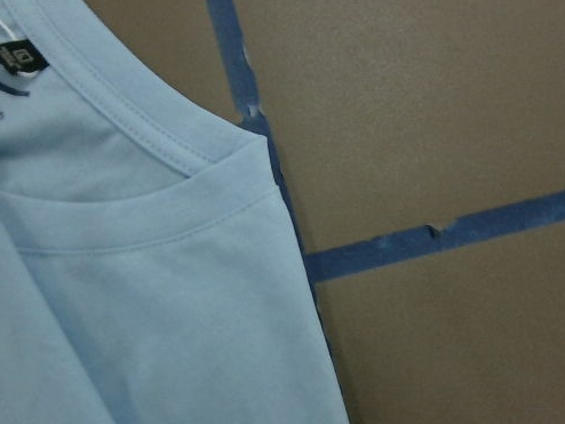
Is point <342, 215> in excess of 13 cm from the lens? Yep
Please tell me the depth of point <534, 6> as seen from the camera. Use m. Roughly 0.205 m.
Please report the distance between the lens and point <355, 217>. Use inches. The depth is 7.1 in.
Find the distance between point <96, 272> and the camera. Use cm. It's about 17.3 cm away.
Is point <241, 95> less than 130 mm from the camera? Nope
